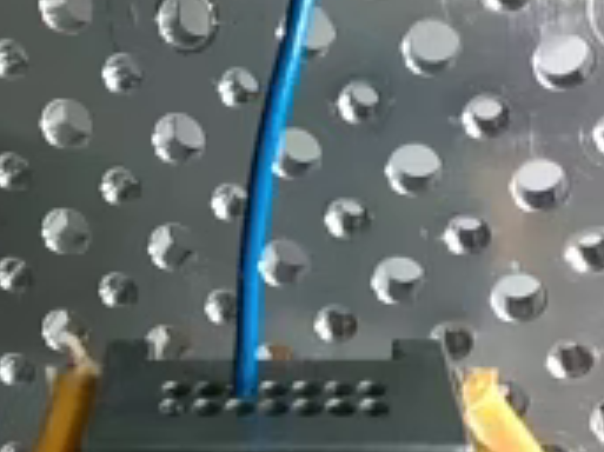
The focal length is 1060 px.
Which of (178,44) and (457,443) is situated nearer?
(457,443)

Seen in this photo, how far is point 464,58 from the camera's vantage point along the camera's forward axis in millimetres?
168

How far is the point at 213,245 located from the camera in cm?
18.5

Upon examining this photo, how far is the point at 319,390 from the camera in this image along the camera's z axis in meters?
0.118

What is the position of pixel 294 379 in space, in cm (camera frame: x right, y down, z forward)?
(-0.1, 1.7, 12.0)

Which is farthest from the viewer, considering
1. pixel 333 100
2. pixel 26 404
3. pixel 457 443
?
pixel 26 404

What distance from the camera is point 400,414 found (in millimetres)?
114

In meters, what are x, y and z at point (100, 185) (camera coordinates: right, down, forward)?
(-0.035, -0.007, 0.184)

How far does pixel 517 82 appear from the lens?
0.168m

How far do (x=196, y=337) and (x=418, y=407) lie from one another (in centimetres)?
8.3

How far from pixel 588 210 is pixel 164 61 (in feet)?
0.239

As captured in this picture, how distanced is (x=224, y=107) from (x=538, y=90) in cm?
5.0

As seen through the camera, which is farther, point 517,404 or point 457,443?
point 517,404

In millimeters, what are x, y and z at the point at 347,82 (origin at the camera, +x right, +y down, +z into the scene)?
(7, -23, 172)

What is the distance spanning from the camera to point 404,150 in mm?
174

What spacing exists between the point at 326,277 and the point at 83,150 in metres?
0.048

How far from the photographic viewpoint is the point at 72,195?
186mm

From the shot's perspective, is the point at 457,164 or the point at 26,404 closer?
the point at 457,164

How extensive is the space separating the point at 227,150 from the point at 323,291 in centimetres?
3.0

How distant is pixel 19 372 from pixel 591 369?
106 millimetres

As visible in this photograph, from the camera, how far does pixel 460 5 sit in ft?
0.542

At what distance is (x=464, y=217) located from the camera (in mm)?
177

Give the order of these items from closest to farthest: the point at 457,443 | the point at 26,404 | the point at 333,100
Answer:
the point at 457,443 → the point at 333,100 → the point at 26,404
